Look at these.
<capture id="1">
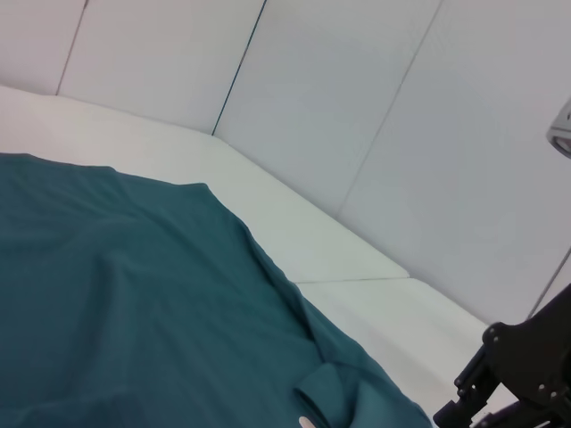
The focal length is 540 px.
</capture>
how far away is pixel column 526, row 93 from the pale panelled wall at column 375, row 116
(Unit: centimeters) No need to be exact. 26 cm
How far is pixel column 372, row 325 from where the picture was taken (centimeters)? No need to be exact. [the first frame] The depth is 65 cm.
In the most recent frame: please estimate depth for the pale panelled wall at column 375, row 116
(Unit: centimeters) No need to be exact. Estimated at 100 cm.
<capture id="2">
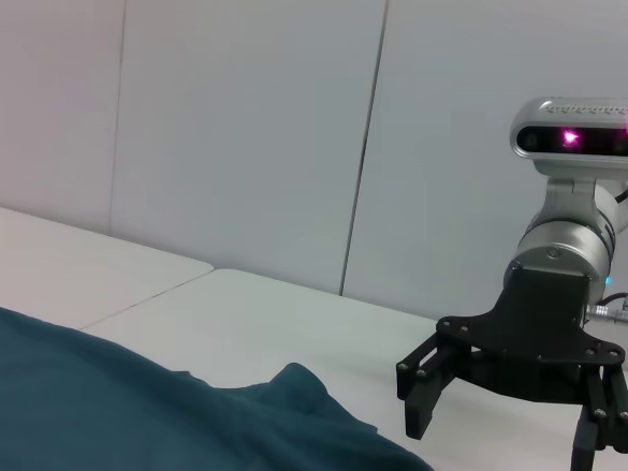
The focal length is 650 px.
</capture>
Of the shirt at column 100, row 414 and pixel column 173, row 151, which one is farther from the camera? It would be pixel column 173, row 151.
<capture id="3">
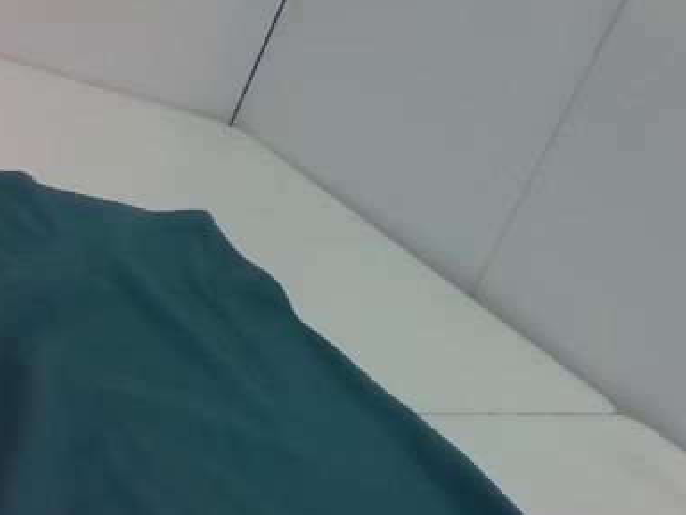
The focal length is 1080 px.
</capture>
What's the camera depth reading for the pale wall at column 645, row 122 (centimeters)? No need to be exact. Maybe 95 cm.
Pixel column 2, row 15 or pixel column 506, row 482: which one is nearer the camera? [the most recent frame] Pixel column 506, row 482 is nearer the lens.
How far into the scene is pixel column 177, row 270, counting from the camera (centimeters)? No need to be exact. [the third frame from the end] 55 cm from the camera.
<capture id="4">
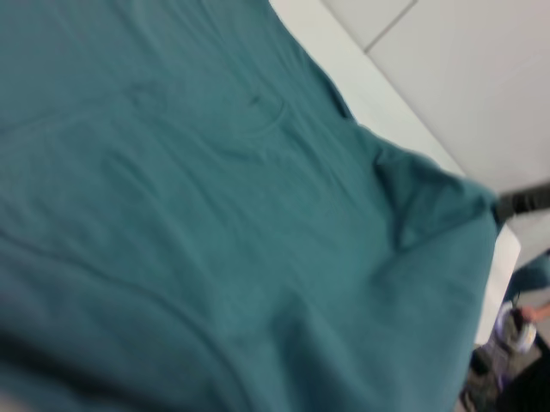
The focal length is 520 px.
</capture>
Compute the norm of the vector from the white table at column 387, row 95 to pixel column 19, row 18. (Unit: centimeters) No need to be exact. Roughly 60 cm.
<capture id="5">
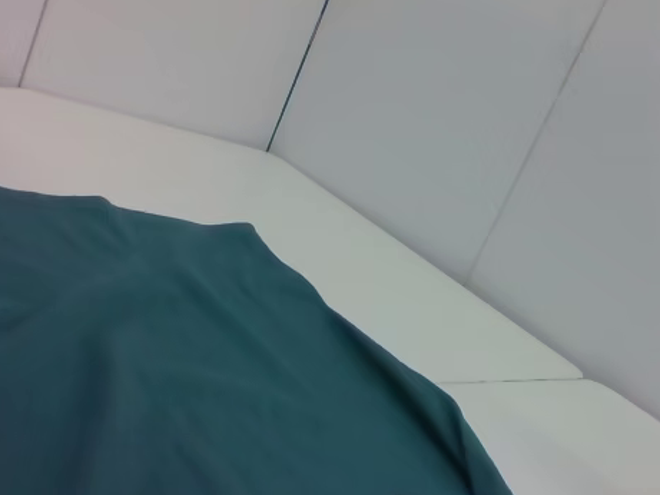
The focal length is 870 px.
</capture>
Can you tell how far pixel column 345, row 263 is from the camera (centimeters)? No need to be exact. About 91 cm.
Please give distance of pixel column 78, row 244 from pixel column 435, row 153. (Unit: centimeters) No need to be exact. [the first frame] Best guess: 63 cm.
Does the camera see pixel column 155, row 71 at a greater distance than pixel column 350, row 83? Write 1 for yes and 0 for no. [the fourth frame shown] 0
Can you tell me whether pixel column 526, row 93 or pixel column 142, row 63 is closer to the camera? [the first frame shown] The nearer one is pixel column 526, row 93.
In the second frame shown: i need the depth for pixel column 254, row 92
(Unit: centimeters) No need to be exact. Depth: 89 cm.
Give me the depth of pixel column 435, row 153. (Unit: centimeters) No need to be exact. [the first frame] About 93 cm from the camera.
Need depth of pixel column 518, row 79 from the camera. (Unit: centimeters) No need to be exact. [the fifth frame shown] Roughly 101 cm.
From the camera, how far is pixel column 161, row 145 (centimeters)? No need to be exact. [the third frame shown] 103 cm, roughly.
